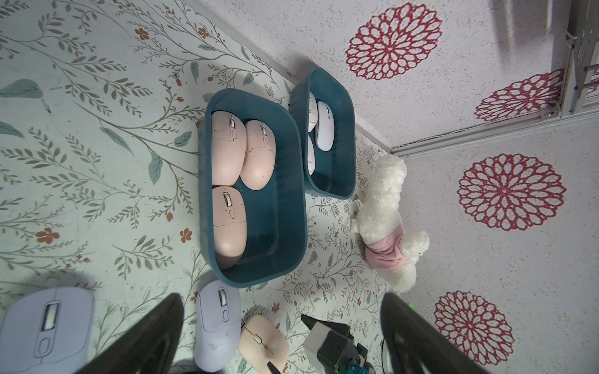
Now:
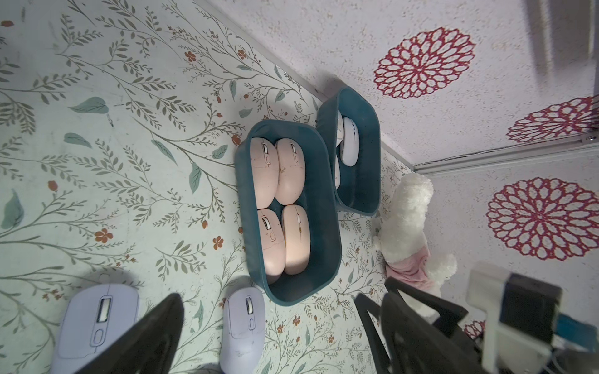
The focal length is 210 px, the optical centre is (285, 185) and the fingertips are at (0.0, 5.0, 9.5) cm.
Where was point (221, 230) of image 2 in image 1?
[188, 222]
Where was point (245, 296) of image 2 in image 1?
[218, 288]
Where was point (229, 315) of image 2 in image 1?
[200, 308]
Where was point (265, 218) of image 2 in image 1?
[226, 195]
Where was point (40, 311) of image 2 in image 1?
out of view
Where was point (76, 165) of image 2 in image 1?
[5, 158]
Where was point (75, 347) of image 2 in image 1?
[16, 360]
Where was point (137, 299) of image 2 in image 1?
[93, 301]
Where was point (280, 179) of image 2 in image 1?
[246, 158]
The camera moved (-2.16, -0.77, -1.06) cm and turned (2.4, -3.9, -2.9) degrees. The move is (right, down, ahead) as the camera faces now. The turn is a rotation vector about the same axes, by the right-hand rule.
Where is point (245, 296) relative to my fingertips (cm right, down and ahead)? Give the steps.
Same point in image 1: (218, 288)
Lens distortion: small
With the camera's turn undone = (218, 288) rotated by (-2.4, 3.9, 2.9) degrees = (227, 294)
Parallax in x = 227 − 245 = -18 px
Pixels from centre = 227 − 285 = -58 px
Depth = (focal length × move right − pixels from centre × move ahead) / parallax = (210 × (-2.16) − (-58) × (-1.06)) / (-18) = (-453.6 − 61.48) / (-18) = -515.08 / (-18) = 28.6 cm
Right of the camera ≈ -5.4 cm
Down from the camera ≈ 14.3 cm
Offset = (right, down, depth) − fingertips = (-5.4, 14.3, 28.6) − (0.0, 5.0, 9.5) = (-5.4, 9.3, 19.1) cm
If I closed now, would that point be between the fingertips? no
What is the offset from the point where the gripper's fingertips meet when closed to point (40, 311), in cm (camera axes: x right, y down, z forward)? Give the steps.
Same point in image 1: out of view, so can't triangulate
Depth ≈ 18.9 cm
Right of the camera ≈ -22.2 cm
Down from the camera ≈ 10.8 cm
Offset = (right, down, depth) − fingertips = (-22.2, 10.8, 18.9) − (0.0, 5.0, 9.5) = (-22.2, 5.8, 9.4) cm
If I closed now, would that point be between the fingertips? no
